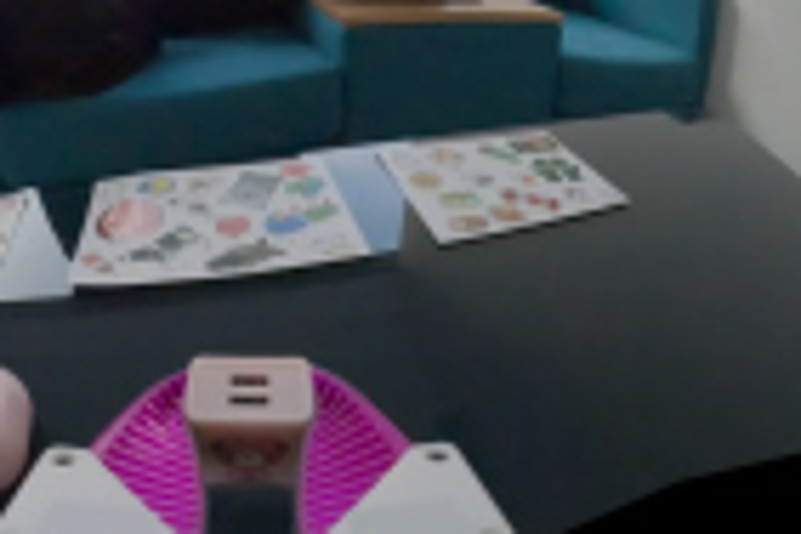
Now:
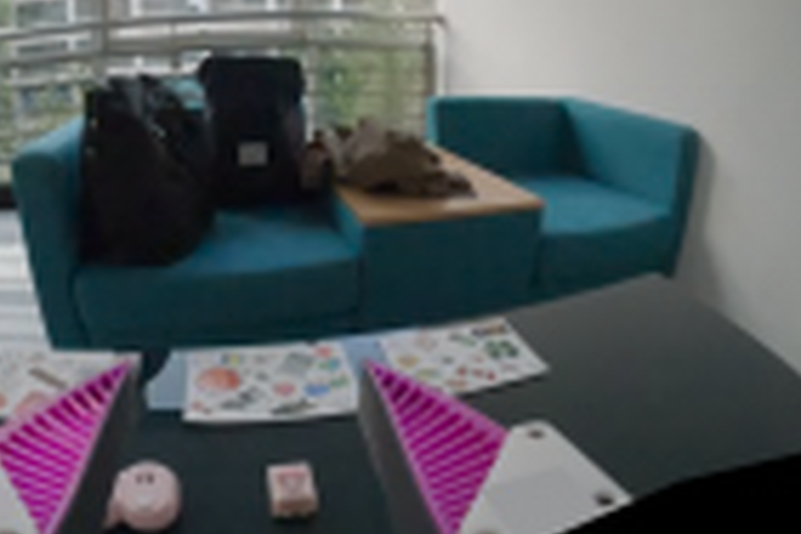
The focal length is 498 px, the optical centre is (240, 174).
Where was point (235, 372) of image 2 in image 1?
[157, 204]
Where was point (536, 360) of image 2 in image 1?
[608, 187]
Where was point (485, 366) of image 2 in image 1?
[541, 190]
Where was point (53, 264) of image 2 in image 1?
out of view
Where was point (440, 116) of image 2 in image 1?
out of view
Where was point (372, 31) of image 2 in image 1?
out of view
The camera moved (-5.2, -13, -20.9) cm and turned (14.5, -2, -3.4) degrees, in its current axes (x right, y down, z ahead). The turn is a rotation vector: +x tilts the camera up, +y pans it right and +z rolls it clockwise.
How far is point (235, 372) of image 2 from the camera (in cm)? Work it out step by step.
Match in image 1: (157, 204)
Lens distortion: too large to triangulate
Depth ≈ 60.3 cm
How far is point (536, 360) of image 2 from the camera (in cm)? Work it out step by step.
Match in image 1: (608, 187)
Lens distortion: too large to triangulate
Depth ≈ 55.3 cm
